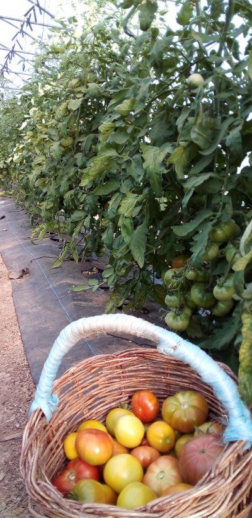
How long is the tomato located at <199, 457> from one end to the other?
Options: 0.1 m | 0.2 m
0.1 m
